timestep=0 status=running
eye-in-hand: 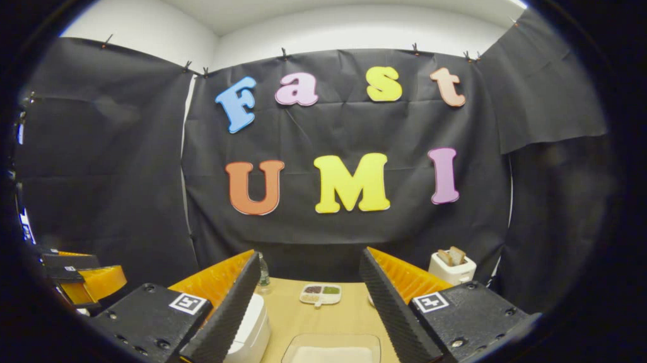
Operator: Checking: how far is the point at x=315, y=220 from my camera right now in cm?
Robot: About 94.8 cm
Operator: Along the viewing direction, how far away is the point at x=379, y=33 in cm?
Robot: About 116.8 cm
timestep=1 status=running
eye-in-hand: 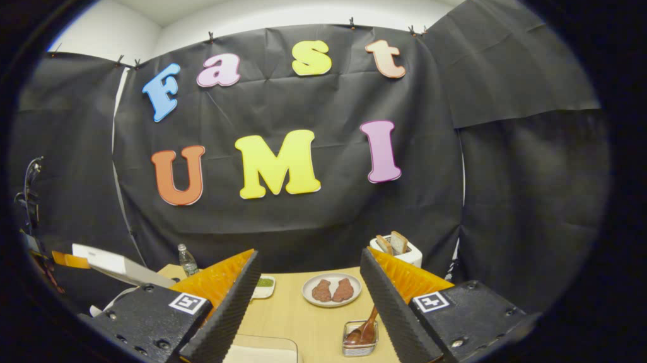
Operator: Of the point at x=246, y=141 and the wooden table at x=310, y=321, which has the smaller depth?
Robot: The wooden table at x=310, y=321
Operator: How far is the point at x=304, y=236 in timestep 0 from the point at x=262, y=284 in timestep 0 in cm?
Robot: About 34.2 cm
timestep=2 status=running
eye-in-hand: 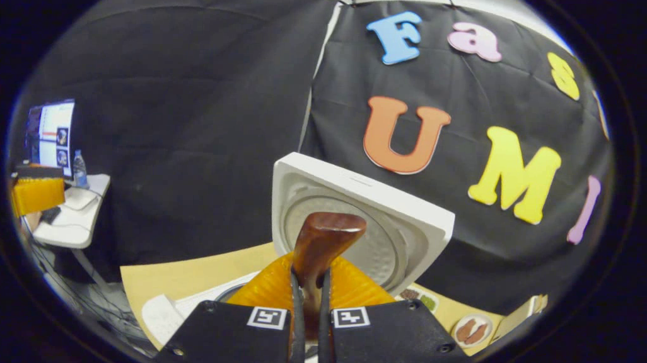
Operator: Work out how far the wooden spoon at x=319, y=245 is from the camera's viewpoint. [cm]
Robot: About 9.5 cm
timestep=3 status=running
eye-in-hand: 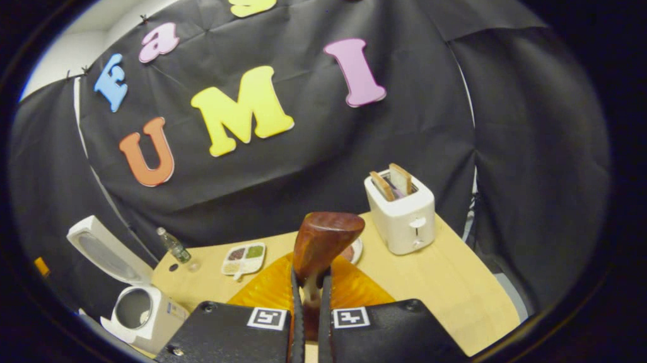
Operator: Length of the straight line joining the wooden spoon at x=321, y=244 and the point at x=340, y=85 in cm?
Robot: About 69.2 cm
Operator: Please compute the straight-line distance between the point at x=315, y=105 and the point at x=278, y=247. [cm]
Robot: About 57.0 cm
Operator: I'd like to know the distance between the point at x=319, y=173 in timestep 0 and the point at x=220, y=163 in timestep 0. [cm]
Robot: About 53.3 cm
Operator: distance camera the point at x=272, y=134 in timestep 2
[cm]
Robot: About 80.3 cm
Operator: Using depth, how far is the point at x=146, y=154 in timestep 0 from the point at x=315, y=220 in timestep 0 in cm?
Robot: About 95.3 cm
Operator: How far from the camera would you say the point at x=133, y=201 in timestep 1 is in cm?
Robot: About 68.6 cm
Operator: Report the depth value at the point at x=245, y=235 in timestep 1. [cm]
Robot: About 83.4 cm
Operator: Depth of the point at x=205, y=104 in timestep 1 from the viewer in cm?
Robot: About 77.8 cm
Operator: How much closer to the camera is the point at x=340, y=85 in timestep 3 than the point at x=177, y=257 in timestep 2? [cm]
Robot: 29.7 cm
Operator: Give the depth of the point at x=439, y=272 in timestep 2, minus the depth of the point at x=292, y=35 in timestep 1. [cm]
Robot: -20.2 cm
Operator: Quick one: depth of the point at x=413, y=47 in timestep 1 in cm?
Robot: About 84.8 cm
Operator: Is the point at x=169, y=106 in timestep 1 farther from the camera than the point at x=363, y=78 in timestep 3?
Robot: Yes
